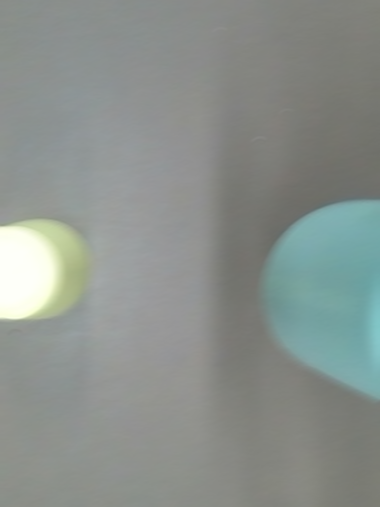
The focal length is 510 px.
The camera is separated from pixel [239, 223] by 40.5 centimetres.
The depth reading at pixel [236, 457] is 40.4 centimetres.
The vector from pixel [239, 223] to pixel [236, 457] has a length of 18.8 centimetres.
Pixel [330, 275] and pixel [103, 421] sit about 29.9 centimetres from each other.
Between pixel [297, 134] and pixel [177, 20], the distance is 12.8 centimetres.
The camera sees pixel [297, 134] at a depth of 40.9 centimetres.
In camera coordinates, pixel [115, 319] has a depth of 39.7 centimetres.
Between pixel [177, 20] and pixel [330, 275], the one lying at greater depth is pixel [177, 20].
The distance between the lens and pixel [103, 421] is 39.6 centimetres.
